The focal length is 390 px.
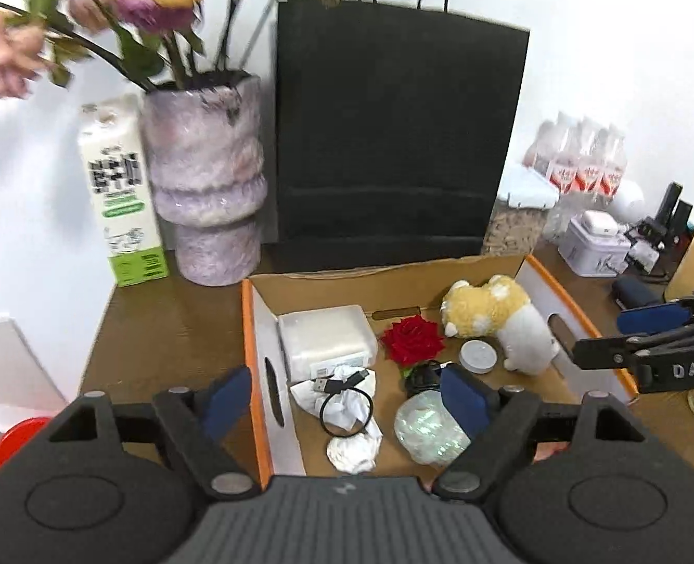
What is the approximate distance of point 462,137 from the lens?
0.381 meters

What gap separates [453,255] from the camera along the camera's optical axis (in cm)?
48.1

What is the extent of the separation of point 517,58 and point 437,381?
13.23 inches

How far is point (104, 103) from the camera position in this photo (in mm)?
329

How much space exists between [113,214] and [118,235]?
28mm

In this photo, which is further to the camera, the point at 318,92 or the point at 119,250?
the point at 119,250

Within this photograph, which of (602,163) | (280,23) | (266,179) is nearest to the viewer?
(280,23)

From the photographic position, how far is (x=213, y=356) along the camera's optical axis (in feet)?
1.230

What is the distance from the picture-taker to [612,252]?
1.645 ft

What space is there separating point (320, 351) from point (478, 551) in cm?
30.6

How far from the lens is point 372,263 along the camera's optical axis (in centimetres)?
47.0

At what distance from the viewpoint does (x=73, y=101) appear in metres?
0.371

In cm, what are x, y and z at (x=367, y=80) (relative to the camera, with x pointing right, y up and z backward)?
(1.9, 19.1, -33.5)

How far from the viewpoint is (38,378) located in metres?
0.659

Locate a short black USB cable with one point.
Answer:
[342,402]

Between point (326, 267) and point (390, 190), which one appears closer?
point (390, 190)

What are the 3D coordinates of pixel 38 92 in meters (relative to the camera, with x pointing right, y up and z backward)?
(-0.413, 0.250, -0.347)

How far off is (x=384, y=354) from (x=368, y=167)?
0.632 ft
